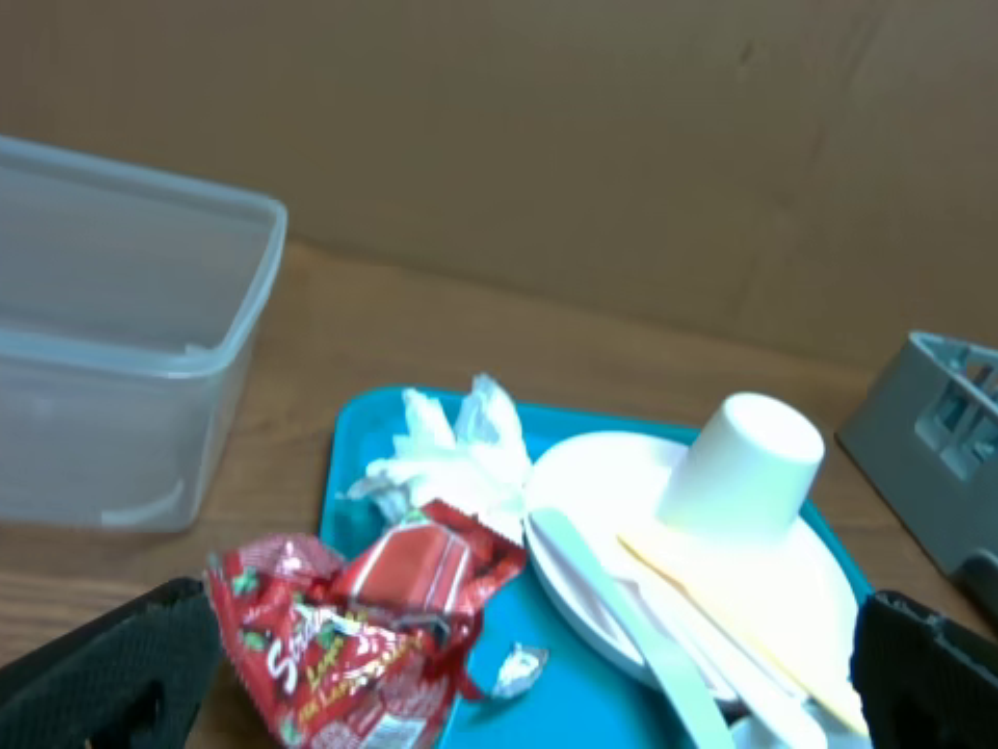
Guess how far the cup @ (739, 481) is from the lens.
Approximately 34.9 cm.
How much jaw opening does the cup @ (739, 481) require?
Approximately 6.4 cm.
